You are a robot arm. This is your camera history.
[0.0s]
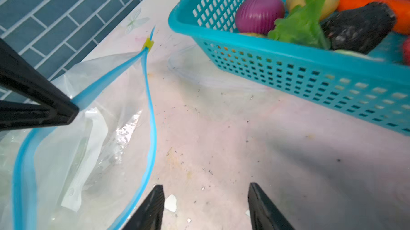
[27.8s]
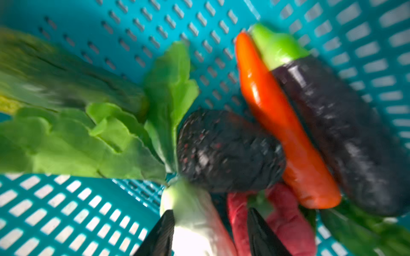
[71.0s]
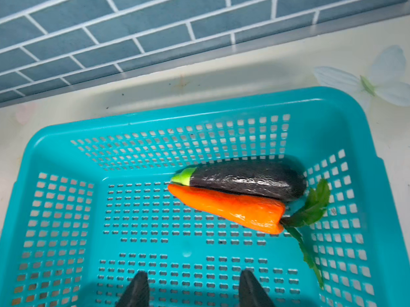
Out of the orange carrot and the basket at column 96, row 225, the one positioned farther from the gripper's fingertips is the basket.
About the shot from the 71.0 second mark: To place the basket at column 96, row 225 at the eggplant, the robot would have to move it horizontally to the right in the image.
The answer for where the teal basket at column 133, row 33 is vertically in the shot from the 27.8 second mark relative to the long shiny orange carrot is up.
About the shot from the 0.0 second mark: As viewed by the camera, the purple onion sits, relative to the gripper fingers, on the right.
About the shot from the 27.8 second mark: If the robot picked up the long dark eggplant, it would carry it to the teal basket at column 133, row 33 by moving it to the left in the frame.
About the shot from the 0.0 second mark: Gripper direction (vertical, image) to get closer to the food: up.
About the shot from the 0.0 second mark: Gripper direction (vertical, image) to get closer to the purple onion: up.
